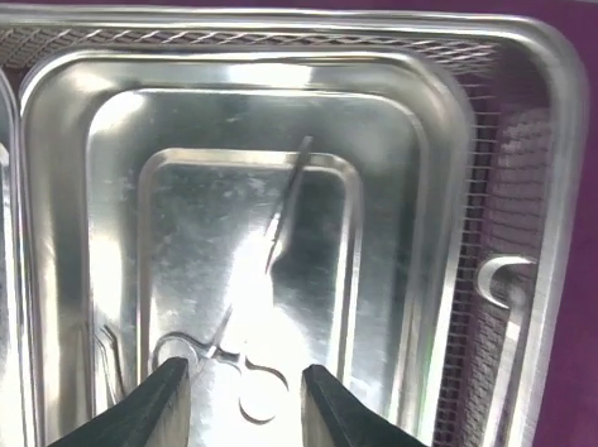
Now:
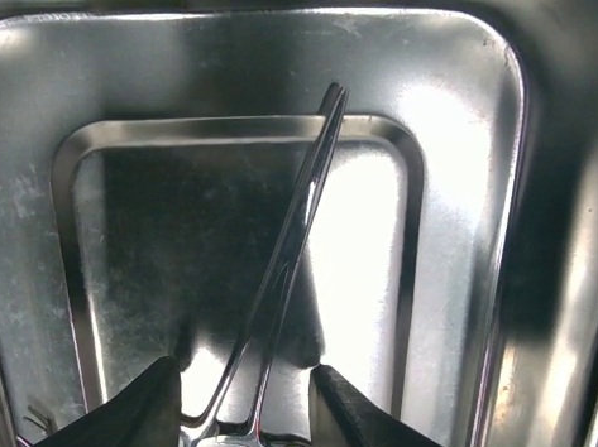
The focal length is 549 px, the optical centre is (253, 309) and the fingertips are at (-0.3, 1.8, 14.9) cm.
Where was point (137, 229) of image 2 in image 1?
[183, 212]
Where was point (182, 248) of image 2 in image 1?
[208, 226]
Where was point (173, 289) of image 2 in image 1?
[200, 252]
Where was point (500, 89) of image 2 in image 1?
[409, 144]
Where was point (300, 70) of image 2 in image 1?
[286, 126]
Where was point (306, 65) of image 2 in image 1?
[290, 123]
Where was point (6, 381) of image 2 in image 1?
[94, 308]
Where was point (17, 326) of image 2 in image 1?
[105, 269]
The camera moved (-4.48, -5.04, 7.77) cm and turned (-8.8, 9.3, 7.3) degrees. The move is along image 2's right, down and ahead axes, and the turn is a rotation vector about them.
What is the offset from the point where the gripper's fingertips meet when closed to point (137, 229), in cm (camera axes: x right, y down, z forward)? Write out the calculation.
In image 1: (183, 212)
Lens distortion: small
Without the rotation = (183, 212) rotated by (8.8, -9.3, -7.3) degrees = (66, 133)
Parallax in y = 133 - 229 = -96 px
Pixels from centre = 133 - 309 = -176 px
Depth = (focal length · move down - pixels from centre · move ahead) / parallax = (549 · (-5.04) - (-176) · 7.77) / (-96) = (-2766.96 - (-1367.52)) / (-96) = -1399.44 / (-96) = 14.6 cm
Right of the camera = (x - centre x) · depth / focal length = (137 - 253) · 14.6 / 549 = -3.1 cm
Down from the camera = (y - centre y) · depth / focal length = (229 - 309) · 14.6 / 549 = -2.1 cm
Offset = (right, down, depth) - fingertips = (-3.1, -2.1, 14.6) - (-0.3, 1.8, 14.9) = (-2.8, -3.9, -0.3) cm
Would closing now pinch that exact spot? no
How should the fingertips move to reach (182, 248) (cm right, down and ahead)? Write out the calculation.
In image 1: (208, 226)
Lens distortion: small
Without the rotation = (208, 226) rotated by (8.8, -9.3, -7.3) degrees = (96, 146)
Parallax in y = 146 - 248 = -102 px
Pixels from centre = 146 - 309 = -163 px
Depth = (focal length · move down - pixels from centre · move ahead) / parallax = (549 · (-5.04) - (-163) · 7.77) / (-102) = (-2766.96 - (-1266.51)) / (-102) = -1500.45 / (-102) = 14.7 cm
Right of the camera = (x - centre x) · depth / focal length = (182 - 253) · 14.7 / 549 = -1.9 cm
Down from the camera = (y - centre y) · depth / focal length = (248 - 309) · 14.7 / 549 = -1.6 cm
Offset = (right, down, depth) - fingertips = (-1.9, -1.6, 14.7) - (-0.3, 1.8, 14.9) = (-1.6, -3.4, -0.2) cm
Would closing now pinch that exact spot? no
